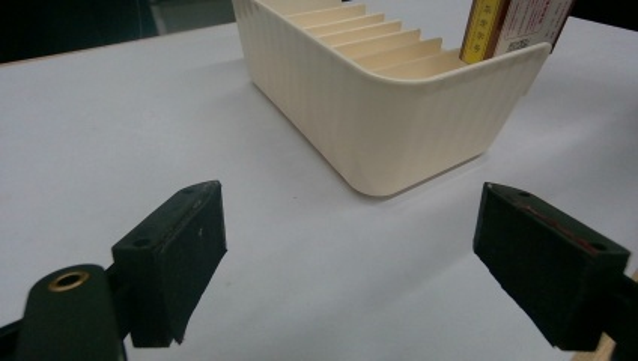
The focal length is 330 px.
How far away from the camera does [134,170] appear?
308mm

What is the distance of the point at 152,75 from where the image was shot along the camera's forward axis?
451 millimetres

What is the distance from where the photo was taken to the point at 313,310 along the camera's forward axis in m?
0.224

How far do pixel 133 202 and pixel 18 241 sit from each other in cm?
7.9

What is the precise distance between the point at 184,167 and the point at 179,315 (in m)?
0.272

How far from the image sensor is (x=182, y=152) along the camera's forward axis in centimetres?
33.6

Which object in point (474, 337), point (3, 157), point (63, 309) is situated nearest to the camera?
point (63, 309)

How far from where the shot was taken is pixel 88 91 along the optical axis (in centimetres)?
40.9

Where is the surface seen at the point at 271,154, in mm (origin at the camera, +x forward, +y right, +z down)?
(343, -50, -28)

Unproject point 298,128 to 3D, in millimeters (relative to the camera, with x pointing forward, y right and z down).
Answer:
(359, -23, -57)

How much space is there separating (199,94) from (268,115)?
0.105 m

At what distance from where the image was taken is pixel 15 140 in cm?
32.7

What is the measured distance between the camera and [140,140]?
0.344m

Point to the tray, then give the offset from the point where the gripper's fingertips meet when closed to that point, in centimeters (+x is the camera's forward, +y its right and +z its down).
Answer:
[390,128], offset (12.6, 4.3, -4.6)

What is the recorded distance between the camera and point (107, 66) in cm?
45.9

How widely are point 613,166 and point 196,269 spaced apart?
1.418 ft

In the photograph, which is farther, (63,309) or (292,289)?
(292,289)

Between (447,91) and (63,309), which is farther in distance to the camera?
(447,91)

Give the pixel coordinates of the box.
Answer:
(515, 26)
